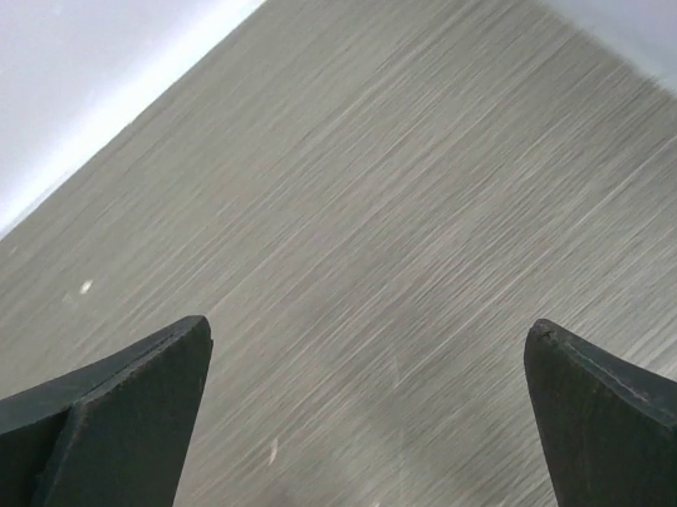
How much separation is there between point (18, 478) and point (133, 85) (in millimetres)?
463

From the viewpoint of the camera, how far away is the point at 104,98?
47.9 cm

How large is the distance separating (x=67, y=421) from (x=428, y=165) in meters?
0.31

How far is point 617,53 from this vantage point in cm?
33.9

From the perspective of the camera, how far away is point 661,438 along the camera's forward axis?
7.6 cm

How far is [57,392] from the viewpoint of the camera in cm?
9.6

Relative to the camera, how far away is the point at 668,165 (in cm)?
30.4

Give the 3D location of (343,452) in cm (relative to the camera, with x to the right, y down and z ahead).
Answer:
(0.4, 11.8, 31.8)

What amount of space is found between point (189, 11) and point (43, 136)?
16.2cm

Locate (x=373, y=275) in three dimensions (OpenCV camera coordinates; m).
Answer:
(0.023, 0.014, 0.349)

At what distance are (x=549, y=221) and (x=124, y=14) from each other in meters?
0.36

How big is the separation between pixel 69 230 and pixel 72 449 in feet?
1.38

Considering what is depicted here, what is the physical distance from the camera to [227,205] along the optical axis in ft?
1.35

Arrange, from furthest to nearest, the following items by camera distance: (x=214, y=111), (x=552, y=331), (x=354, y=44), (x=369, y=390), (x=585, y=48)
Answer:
(x=214, y=111)
(x=354, y=44)
(x=585, y=48)
(x=369, y=390)
(x=552, y=331)

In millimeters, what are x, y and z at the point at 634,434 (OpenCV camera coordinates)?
(48, 29, 84)

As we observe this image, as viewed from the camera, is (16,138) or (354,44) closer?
(354,44)

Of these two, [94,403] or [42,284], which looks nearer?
[94,403]

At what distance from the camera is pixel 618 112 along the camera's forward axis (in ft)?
1.07

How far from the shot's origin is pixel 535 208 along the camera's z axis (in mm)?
325

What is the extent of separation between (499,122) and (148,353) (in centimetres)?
29.8

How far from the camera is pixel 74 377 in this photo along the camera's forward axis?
0.10m

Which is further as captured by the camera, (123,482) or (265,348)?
(265,348)

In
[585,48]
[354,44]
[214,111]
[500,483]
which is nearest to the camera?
[500,483]
